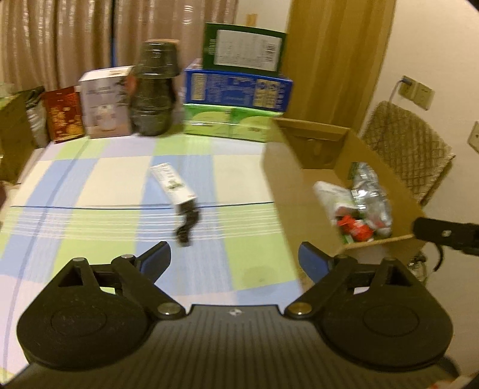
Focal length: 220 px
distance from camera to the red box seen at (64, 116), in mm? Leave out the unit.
451
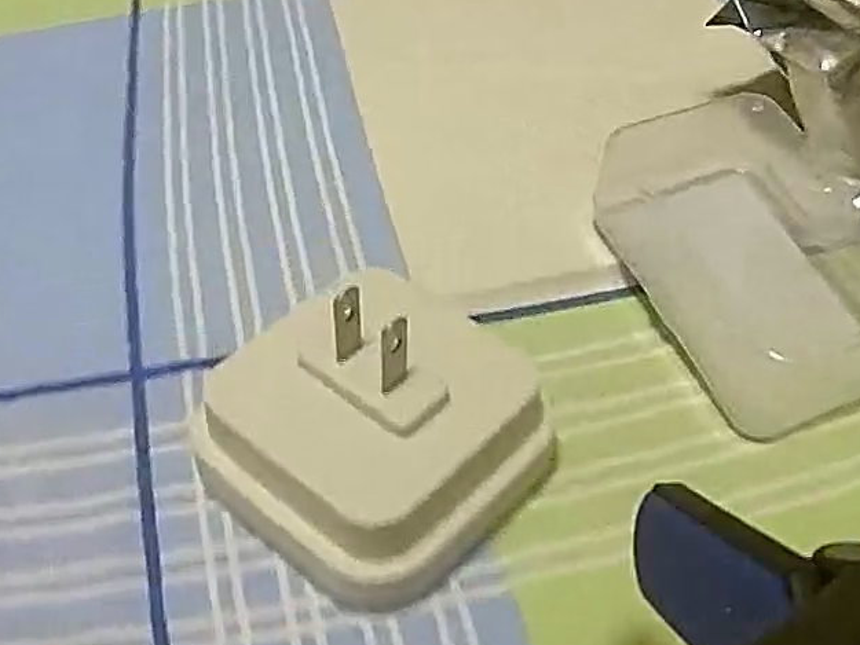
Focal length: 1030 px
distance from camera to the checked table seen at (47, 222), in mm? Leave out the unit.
282
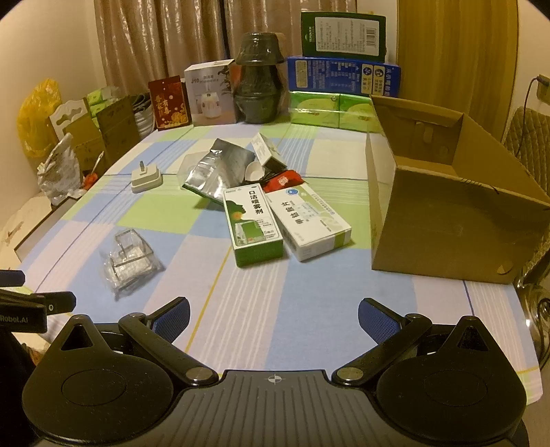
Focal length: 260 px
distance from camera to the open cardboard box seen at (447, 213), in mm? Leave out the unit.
197
